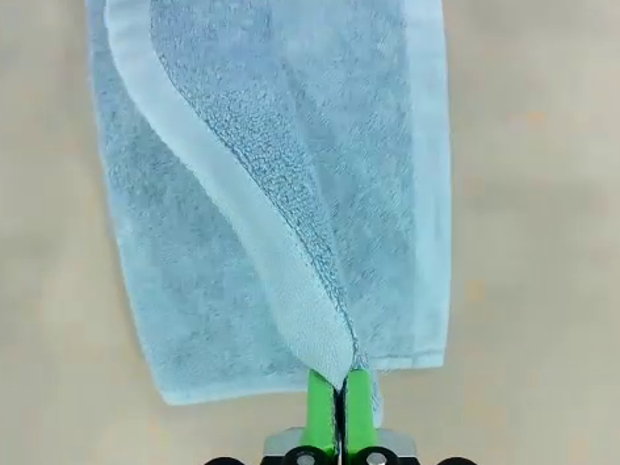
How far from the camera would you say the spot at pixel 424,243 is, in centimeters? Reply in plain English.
Seen from the camera, the spot at pixel 424,243 lies at a depth of 23.8 cm.
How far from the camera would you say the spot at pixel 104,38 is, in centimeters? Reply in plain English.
Seen from the camera, the spot at pixel 104,38 lies at a depth of 21.4 cm.
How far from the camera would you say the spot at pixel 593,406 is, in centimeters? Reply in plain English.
Seen from the camera, the spot at pixel 593,406 lies at a depth of 26.2 cm.
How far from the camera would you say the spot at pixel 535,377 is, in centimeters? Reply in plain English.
Seen from the camera, the spot at pixel 535,377 lies at a depth of 25.6 cm.
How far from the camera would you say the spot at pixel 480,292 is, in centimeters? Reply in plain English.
Seen from the camera, the spot at pixel 480,292 lies at a depth of 24.4 cm.
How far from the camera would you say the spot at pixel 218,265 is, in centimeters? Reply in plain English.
Seen from the camera, the spot at pixel 218,265 lies at a depth of 23.9 cm.
